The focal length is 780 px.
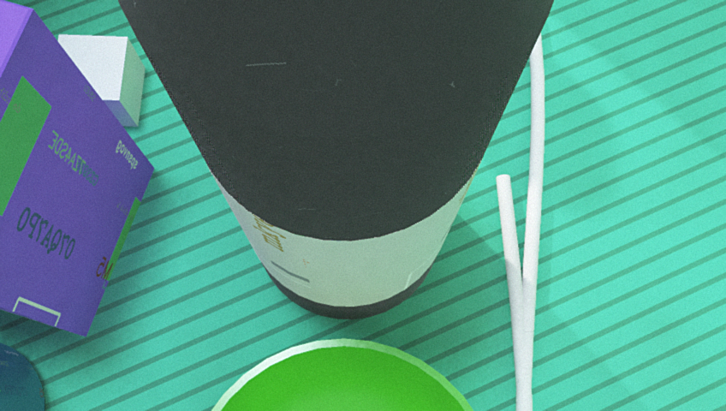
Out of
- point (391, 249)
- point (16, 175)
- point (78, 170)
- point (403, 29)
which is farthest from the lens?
point (78, 170)

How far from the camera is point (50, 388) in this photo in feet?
1.151

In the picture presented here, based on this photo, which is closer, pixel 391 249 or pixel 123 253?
pixel 391 249

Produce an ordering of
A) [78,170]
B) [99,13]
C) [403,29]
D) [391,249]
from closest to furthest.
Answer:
[403,29] < [391,249] < [78,170] < [99,13]

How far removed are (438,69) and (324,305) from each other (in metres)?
0.207

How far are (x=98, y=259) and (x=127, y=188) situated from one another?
0.112 ft

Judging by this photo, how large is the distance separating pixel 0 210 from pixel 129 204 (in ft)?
0.360

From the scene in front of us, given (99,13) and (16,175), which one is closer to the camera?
(16,175)

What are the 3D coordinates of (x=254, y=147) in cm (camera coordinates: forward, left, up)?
(15.1, 2.1, 1.1)

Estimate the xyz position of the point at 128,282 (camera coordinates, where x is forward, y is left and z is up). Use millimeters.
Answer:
(364, 110, -36)

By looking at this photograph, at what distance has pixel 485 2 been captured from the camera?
5.05 inches

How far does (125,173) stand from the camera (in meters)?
0.345

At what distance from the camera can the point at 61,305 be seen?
31.9 centimetres

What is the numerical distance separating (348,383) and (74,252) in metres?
0.128

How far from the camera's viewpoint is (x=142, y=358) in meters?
0.355

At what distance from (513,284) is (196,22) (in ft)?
0.851

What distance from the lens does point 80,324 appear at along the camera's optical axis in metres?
0.346

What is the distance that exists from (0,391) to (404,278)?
0.163 metres

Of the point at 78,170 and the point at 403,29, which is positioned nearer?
the point at 403,29

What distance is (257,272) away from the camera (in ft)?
1.202

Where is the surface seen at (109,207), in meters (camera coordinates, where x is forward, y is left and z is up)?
(0.339, 0.110, -0.001)

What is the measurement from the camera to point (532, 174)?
37.5 centimetres

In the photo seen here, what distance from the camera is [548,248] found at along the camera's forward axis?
0.371 meters
